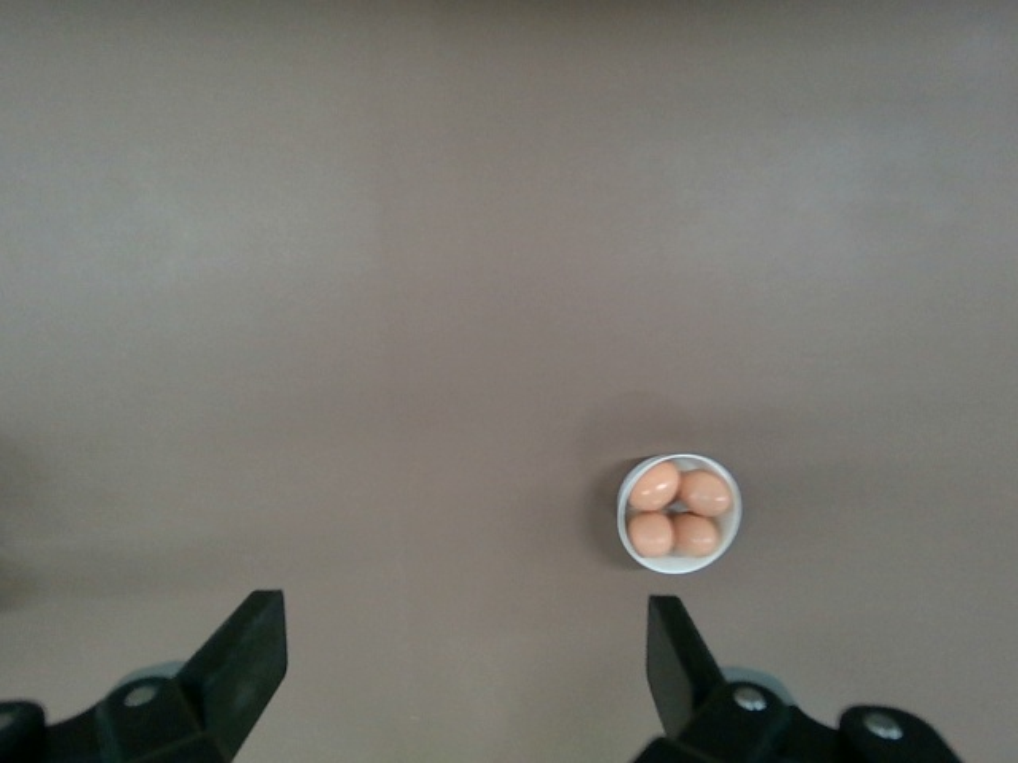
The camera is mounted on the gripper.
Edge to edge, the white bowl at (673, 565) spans 12cm.
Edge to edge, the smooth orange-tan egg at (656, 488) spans 4cm.
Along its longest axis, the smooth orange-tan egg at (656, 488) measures 6cm.
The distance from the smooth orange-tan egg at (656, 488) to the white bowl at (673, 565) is 9cm.
